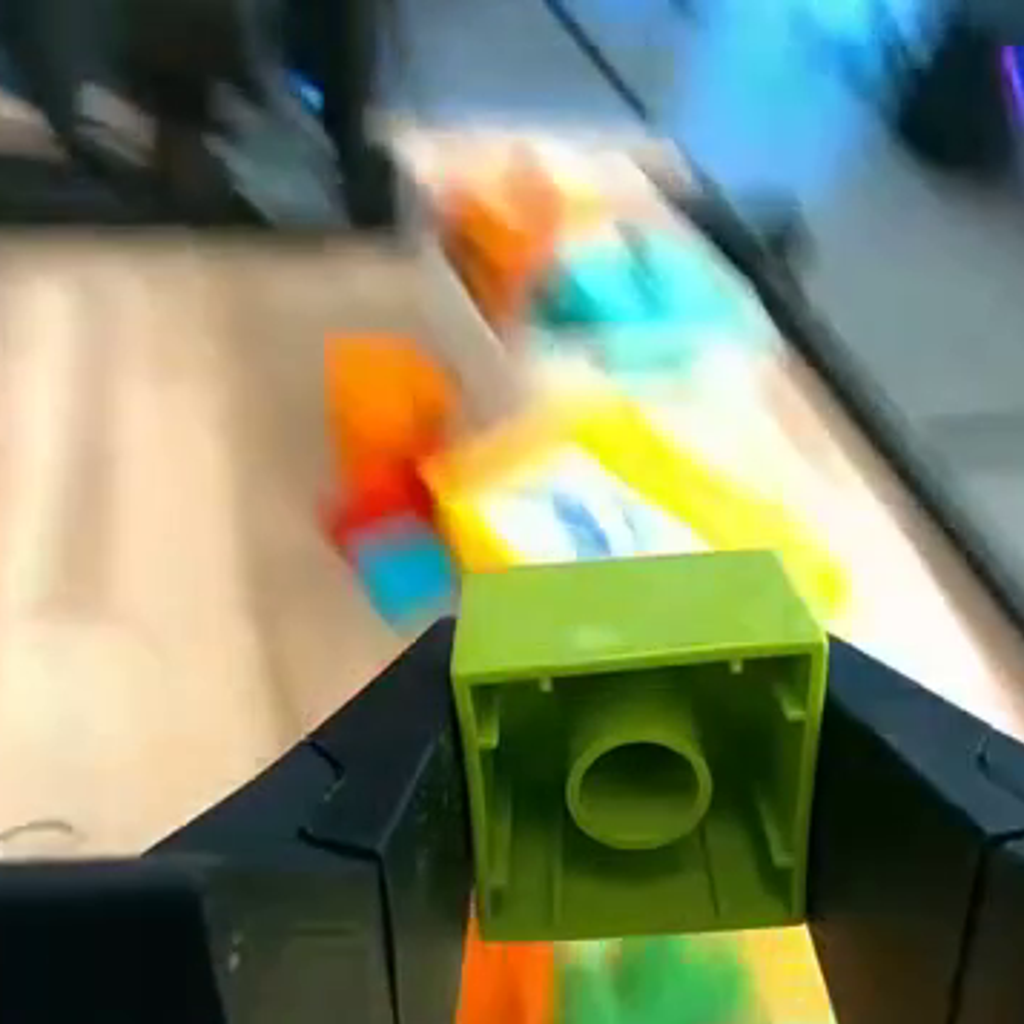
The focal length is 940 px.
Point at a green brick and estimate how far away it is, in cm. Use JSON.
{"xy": [641, 664], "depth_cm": 8.2}
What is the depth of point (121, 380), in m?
0.462
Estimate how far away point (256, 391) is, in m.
0.479
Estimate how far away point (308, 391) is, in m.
0.488
